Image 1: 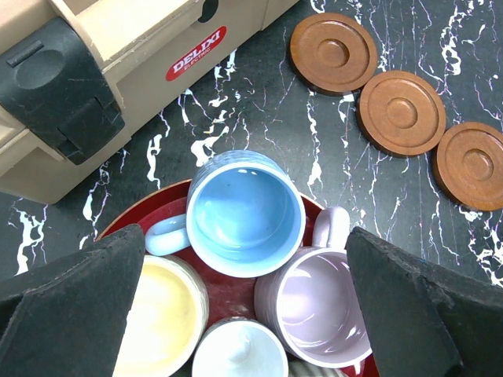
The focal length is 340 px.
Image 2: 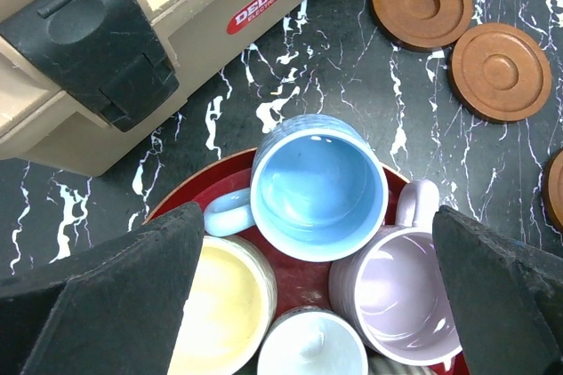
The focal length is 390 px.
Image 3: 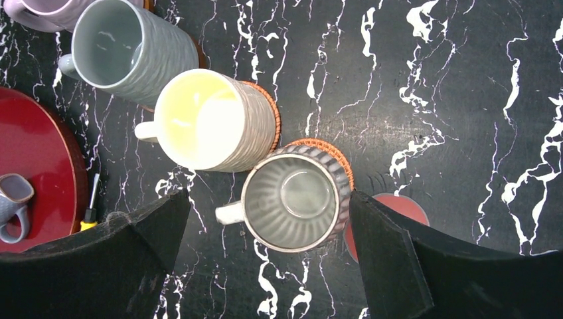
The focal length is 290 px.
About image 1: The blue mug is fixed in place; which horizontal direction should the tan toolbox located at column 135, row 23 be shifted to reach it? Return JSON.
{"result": "right"}

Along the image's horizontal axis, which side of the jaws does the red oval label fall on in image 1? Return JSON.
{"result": "left"}

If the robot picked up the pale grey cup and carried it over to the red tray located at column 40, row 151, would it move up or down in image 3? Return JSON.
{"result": "up"}

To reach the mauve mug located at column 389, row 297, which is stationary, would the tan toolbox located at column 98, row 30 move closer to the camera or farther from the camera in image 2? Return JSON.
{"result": "farther"}

